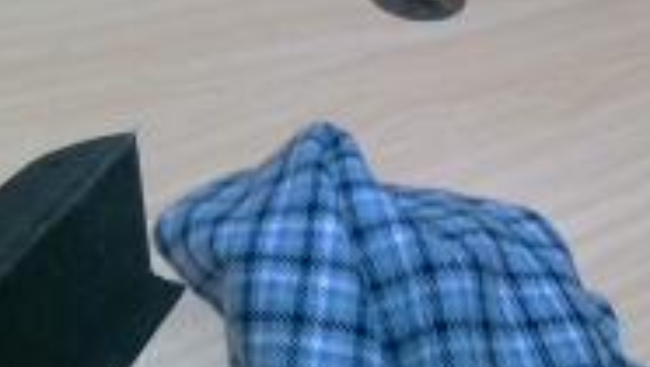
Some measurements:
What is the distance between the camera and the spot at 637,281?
25.8 centimetres
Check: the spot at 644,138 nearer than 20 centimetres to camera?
nope
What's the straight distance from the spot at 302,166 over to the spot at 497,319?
4.9 centimetres
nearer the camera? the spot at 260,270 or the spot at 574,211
the spot at 260,270
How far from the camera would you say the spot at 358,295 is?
13.4 centimetres
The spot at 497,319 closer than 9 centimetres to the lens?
nope
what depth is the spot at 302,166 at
15.4 centimetres
